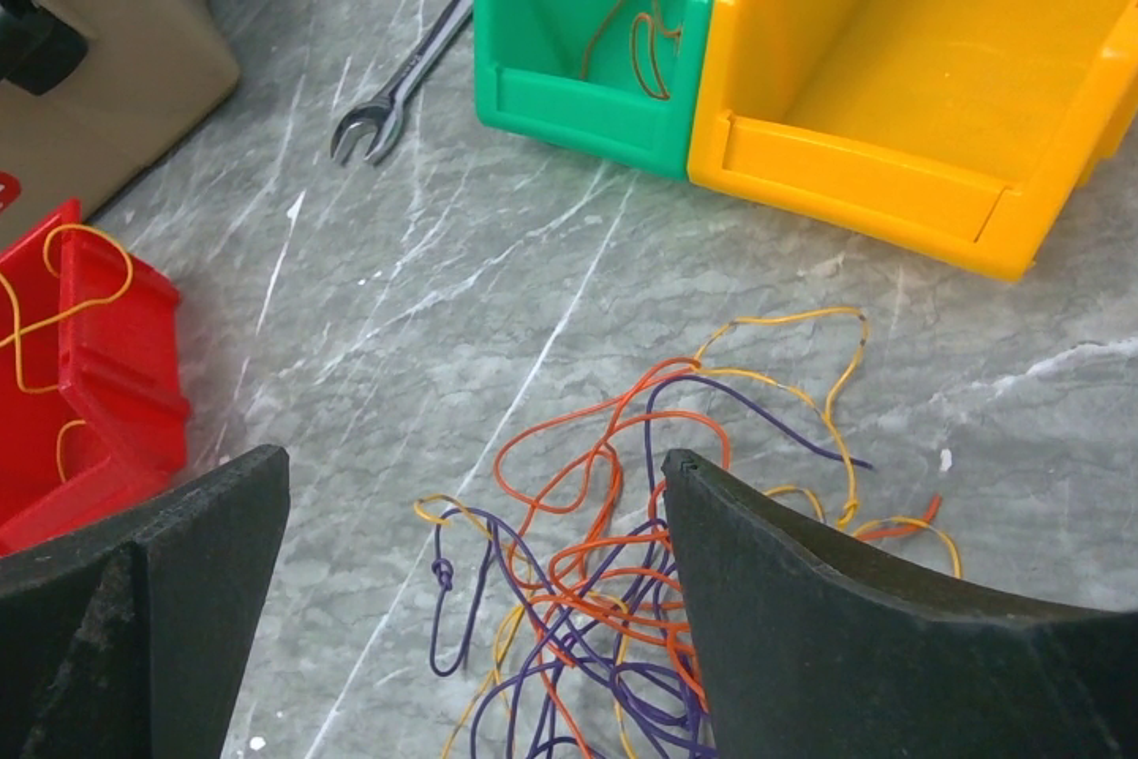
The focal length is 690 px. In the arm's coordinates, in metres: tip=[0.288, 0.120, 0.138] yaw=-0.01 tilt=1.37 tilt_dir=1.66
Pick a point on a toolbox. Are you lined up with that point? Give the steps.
Toolbox: pixel (41, 86)
Spot straight below the gripper: (638, 569)
Error right in the image ≈ -0.316 m
Error up in the image ≈ 0.301 m
Image right, in the arm's axes = (cos(yaw), sin(yaw)) = (cos(-0.01), sin(-0.01)) = (1.000, -0.010)
Image up, in the arm's axes = (-sin(yaw), cos(yaw)) = (0.010, 1.000)
Move = error right · image right + error up · image up = -0.316 · (1.000, -0.010) + 0.301 · (0.010, 1.000) = (-0.313, 0.304) m
Goal = tip + move = (0.288, 0.120) + (-0.313, 0.304) = (-0.025, 0.424) m
Distance to move = √((-0.313)² + 0.304²) = 0.436 m
Lined up (within 0.02 m)? 0.436 ≥ 0.02, so no
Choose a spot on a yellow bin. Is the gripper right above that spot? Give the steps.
Yellow bin: pixel (912, 119)
Spot straight below the gripper: (638, 569)
Error right in the image ≈ 0.129 m
Error up in the image ≈ 0.163 m
Image right, in the arm's axes = (cos(yaw), sin(yaw)) = (cos(-0.01), sin(-0.01)) = (1.000, -0.010)
Image up, in the arm's axes = (-sin(yaw), cos(yaw)) = (0.010, 1.000)
Move = error right · image right + error up · image up = 0.129 · (1.000, -0.010) + 0.163 · (0.010, 1.000) = (0.131, 0.162) m
Goal = tip + move = (0.288, 0.120) + (0.131, 0.162) = (0.419, 0.282) m
Distance to move = √(0.131² + 0.162²) = 0.208 m
Lined up (within 0.02 m)? 0.208 ≥ 0.02, so no
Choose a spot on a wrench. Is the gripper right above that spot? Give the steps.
Wrench: pixel (376, 117)
Spot straight below the gripper: (638, 569)
Error right in the image ≈ -0.133 m
Error up in the image ≈ 0.281 m
Image right, in the arm's axes = (cos(yaw), sin(yaw)) = (cos(-0.01), sin(-0.01)) = (1.000, -0.010)
Image up, in the arm's axes = (-sin(yaw), cos(yaw)) = (0.010, 1.000)
Move = error right · image right + error up · image up = -0.133 · (1.000, -0.010) + 0.281 · (0.010, 1.000) = (-0.130, 0.282) m
Goal = tip + move = (0.288, 0.120) + (-0.130, 0.282) = (0.158, 0.402) m
Distance to move = √((-0.130)² + 0.282²) = 0.311 m
Lined up (within 0.02 m)? 0.311 ≥ 0.02, so no
